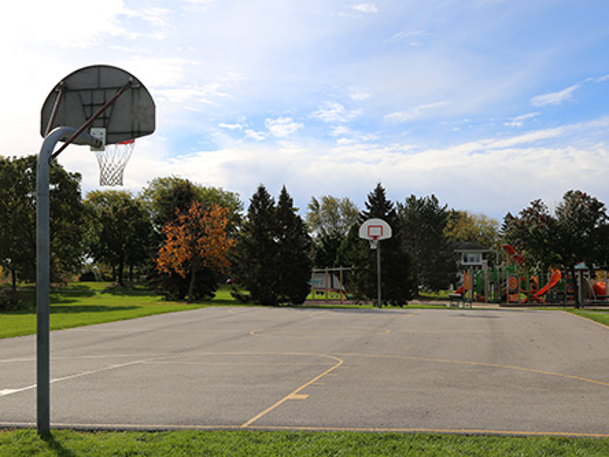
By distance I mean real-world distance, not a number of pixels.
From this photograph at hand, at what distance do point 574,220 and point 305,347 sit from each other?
2483cm

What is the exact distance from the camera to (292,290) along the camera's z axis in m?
37.1

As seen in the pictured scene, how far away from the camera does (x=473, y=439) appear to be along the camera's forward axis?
6.61 metres

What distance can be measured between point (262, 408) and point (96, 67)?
5.39 meters

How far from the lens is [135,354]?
14449 mm

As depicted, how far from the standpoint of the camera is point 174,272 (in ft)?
144

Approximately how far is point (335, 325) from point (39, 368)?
1508cm

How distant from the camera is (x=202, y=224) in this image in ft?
132

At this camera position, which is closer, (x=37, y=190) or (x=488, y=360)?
(x=37, y=190)

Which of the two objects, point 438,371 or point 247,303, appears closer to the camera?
point 438,371

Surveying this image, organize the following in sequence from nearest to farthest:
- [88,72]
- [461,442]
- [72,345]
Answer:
[461,442]
[88,72]
[72,345]

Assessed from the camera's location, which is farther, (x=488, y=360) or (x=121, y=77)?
(x=488, y=360)

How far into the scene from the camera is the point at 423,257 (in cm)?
5796

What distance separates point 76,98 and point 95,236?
62353 millimetres

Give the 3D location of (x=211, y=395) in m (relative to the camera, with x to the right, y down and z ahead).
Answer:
(-1.48, 2.67, 9.27)

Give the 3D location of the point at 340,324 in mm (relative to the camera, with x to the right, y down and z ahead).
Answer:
(1378, 3640, 21953)

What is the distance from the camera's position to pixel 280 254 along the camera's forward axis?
37.3 metres

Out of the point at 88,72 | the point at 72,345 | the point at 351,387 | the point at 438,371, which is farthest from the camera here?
the point at 72,345

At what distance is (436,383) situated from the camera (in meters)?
10.2

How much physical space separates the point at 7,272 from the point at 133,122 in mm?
42061

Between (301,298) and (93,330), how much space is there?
59.2 feet

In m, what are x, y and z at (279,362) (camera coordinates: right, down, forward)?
(-0.55, 2.94, 12.69)

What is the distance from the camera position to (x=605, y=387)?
985 centimetres
